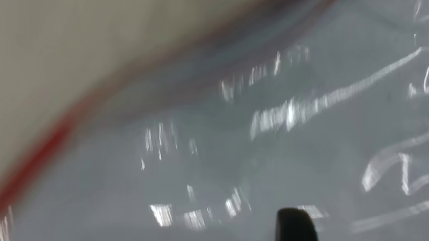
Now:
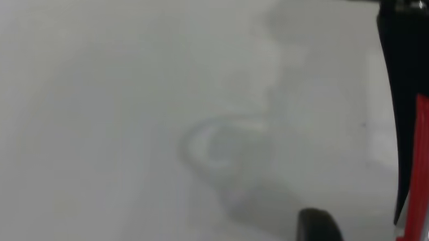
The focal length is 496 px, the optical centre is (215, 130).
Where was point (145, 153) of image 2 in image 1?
out of view
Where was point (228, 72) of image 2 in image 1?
out of view
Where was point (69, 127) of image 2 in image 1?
out of view
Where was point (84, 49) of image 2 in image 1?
out of view
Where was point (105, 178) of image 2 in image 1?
out of view
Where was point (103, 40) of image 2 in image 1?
out of view
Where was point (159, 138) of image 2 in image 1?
out of view
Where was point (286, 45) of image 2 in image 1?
out of view
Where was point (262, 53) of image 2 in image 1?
out of view
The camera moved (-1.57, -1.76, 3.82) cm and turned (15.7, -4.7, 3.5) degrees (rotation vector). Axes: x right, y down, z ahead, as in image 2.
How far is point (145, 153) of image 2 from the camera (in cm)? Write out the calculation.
Same point in image 1: out of view, so can't triangulate
Depth ~ 32.0 cm
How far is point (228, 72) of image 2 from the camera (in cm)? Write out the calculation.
Same point in image 1: out of view, so can't triangulate
Depth ~ 35.4 cm
